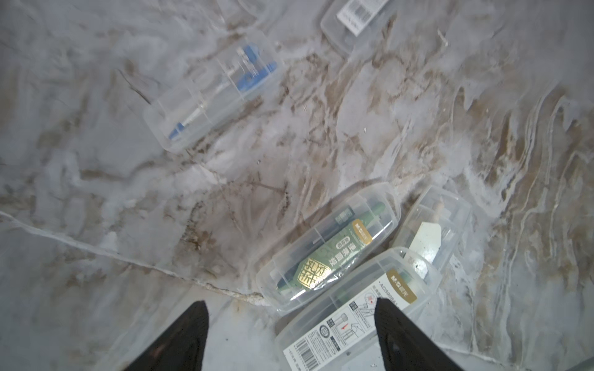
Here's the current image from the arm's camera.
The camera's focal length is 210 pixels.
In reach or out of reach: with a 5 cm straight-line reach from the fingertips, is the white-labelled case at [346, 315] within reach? Nope
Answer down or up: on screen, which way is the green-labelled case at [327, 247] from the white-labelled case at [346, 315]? Up
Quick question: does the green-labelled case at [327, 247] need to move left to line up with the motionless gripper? Yep
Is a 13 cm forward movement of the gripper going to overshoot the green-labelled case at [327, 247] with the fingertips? Yep
